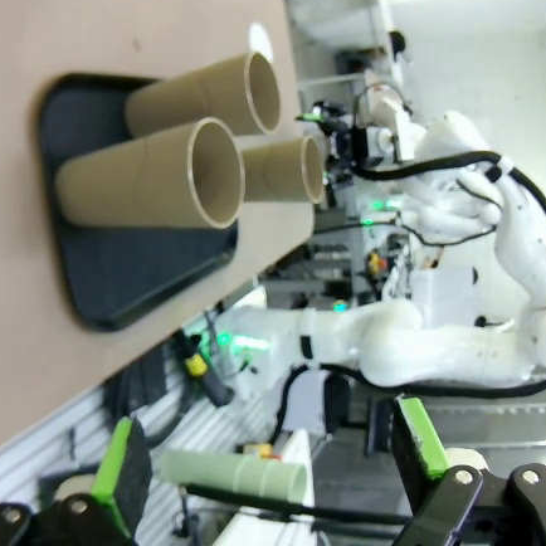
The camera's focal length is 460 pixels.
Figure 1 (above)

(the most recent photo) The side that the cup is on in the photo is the left.
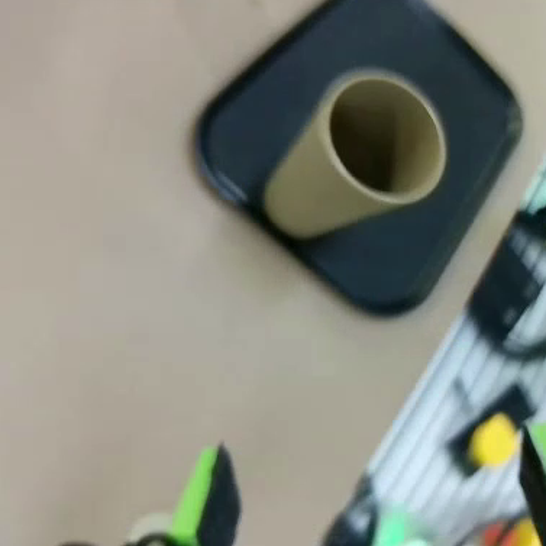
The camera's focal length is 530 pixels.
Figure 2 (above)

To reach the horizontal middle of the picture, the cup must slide left.
